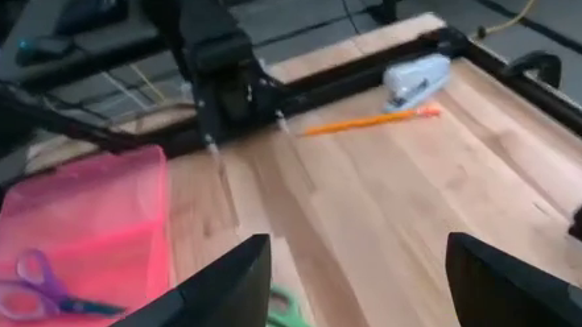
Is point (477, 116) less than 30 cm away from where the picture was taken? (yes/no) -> no
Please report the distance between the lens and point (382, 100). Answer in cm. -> 63.3 cm
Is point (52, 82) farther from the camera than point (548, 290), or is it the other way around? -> point (52, 82)
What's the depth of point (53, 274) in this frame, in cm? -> 50.8 cm
